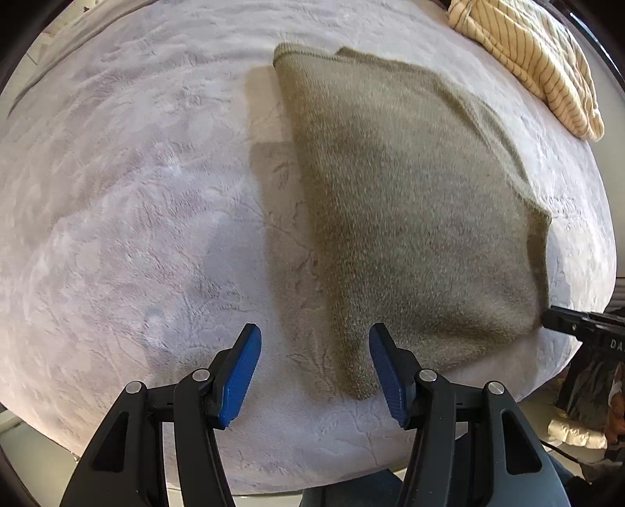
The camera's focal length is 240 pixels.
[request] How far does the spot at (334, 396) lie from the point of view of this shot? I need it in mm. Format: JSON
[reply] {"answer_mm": 151}
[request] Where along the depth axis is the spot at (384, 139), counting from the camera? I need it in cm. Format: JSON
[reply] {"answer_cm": 14.5}
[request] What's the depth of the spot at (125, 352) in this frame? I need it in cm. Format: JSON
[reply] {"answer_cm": 13.5}
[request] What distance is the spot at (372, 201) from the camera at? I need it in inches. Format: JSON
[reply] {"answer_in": 5.4}
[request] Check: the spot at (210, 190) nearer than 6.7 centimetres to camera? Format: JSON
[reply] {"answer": false}
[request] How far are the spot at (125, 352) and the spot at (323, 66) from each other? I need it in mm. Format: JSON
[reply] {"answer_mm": 292}
